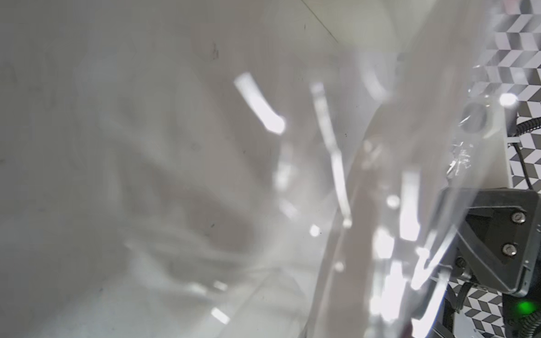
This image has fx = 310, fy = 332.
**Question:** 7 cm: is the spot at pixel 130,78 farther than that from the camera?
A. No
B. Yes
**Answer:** B

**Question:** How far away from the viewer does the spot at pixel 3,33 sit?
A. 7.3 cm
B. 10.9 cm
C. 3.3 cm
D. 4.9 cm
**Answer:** A

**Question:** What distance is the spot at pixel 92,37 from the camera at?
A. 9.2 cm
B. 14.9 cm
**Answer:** A

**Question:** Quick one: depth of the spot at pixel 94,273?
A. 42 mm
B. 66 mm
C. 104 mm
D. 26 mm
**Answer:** C

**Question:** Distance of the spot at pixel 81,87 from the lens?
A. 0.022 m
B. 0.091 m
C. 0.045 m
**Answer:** B

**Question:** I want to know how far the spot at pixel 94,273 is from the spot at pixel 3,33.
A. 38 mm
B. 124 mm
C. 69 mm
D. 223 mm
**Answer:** C

